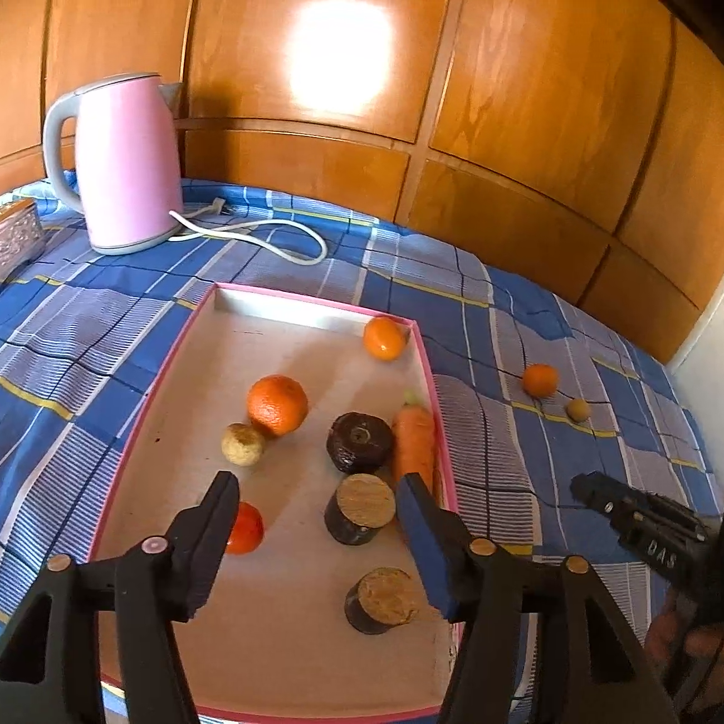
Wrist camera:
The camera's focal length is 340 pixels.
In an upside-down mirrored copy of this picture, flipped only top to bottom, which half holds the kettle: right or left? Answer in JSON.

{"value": "left"}

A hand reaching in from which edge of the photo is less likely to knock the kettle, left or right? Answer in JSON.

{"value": "right"}

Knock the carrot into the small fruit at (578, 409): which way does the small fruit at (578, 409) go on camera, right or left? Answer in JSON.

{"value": "right"}

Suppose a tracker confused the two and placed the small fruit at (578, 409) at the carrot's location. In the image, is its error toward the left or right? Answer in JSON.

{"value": "left"}

